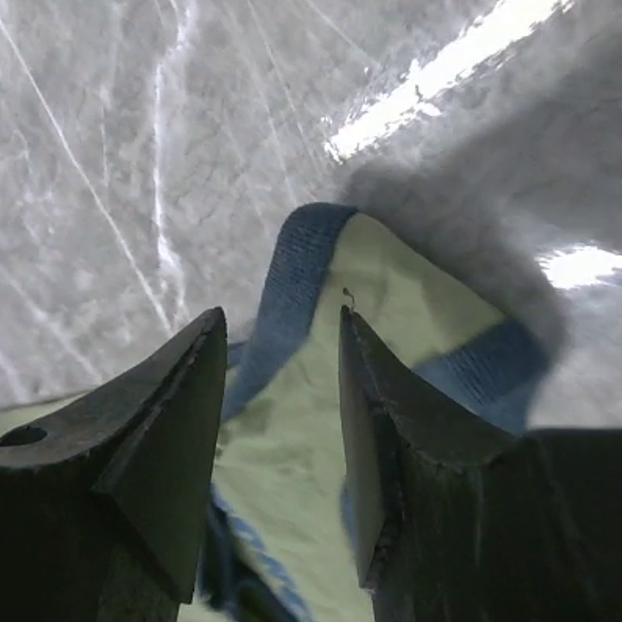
How far off are the gripper fingertips from the cloth @ [281, 514]? 16.0 cm.
